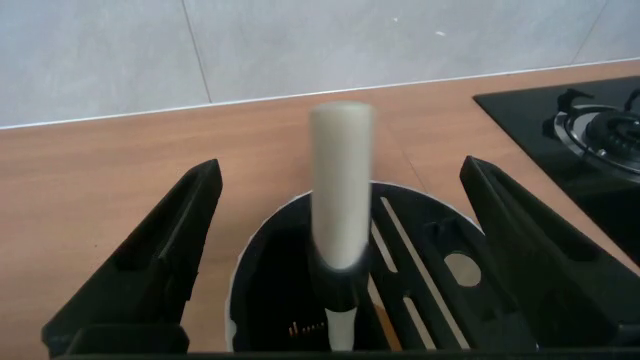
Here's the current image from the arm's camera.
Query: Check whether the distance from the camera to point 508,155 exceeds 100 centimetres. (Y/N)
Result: N
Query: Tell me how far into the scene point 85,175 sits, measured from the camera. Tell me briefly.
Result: Looks like 46.2 centimetres.
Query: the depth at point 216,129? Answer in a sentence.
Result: It's 54.6 centimetres away.
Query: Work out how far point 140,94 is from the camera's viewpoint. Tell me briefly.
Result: Around 57.2 centimetres.
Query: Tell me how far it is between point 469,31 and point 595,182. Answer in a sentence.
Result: They're about 35.8 centimetres apart.
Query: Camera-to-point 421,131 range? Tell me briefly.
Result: About 56.9 centimetres from the camera.
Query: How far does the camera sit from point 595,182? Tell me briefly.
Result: Looks like 45.6 centimetres.
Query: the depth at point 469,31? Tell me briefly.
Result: Looks like 63.3 centimetres.
